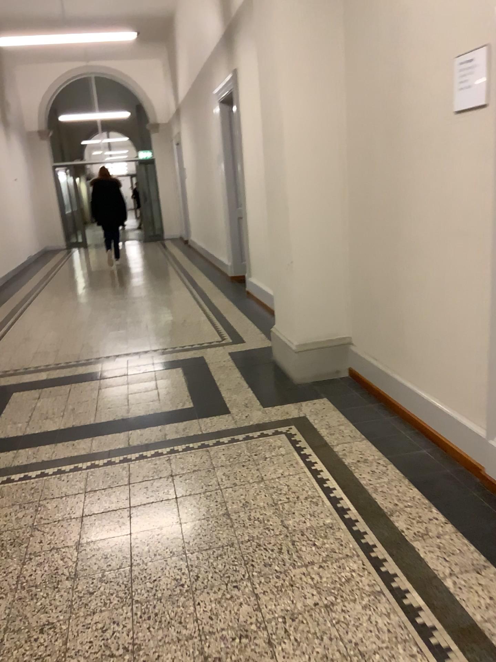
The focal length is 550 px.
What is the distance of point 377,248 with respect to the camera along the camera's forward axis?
3.16 metres

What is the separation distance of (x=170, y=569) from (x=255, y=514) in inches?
16.9

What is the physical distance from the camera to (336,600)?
1759mm

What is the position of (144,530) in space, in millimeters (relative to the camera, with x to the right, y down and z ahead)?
(-412, 831, 2215)

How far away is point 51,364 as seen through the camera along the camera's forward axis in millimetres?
4328

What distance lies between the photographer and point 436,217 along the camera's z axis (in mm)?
2498

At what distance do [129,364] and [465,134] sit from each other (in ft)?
9.49

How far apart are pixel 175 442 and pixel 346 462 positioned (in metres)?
0.94

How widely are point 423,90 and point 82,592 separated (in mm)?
2461

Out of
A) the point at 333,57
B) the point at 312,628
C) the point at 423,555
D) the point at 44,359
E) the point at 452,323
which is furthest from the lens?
the point at 44,359

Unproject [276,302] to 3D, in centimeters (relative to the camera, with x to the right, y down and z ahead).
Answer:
(20, -14, 363)

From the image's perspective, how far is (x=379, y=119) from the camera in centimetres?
293

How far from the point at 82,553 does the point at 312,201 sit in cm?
235

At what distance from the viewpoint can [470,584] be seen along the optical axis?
1768 millimetres

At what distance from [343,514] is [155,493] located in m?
0.85

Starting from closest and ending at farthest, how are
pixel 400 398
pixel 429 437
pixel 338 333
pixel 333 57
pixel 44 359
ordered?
1. pixel 429 437
2. pixel 400 398
3. pixel 333 57
4. pixel 338 333
5. pixel 44 359

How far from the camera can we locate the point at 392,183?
287 cm

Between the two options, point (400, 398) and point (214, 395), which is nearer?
point (400, 398)

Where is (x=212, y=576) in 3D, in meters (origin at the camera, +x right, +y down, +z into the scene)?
(-0.12, 0.88, 1.91)

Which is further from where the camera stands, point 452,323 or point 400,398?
point 400,398

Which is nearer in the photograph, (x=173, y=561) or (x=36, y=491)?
(x=173, y=561)

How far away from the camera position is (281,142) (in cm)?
339

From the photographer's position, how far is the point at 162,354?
439 cm
